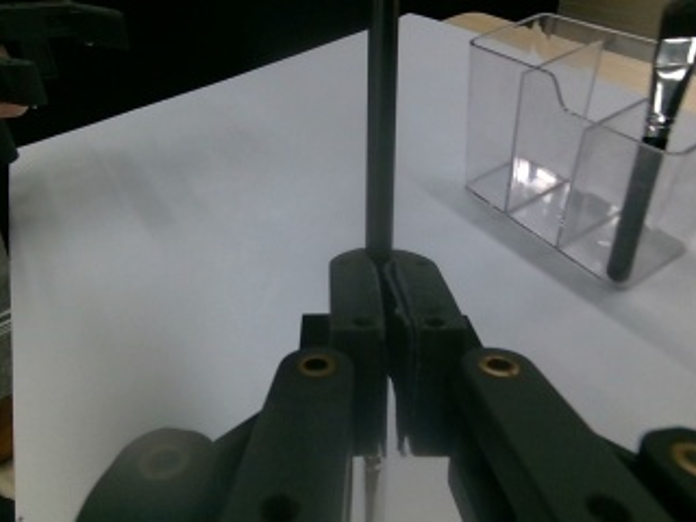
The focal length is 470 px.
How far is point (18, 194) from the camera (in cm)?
41.6
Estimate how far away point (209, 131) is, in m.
0.449
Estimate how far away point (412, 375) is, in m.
0.074
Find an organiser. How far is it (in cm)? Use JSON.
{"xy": [553, 125], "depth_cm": 23.6}
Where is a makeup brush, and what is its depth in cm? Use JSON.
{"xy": [668, 72], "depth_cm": 22.2}
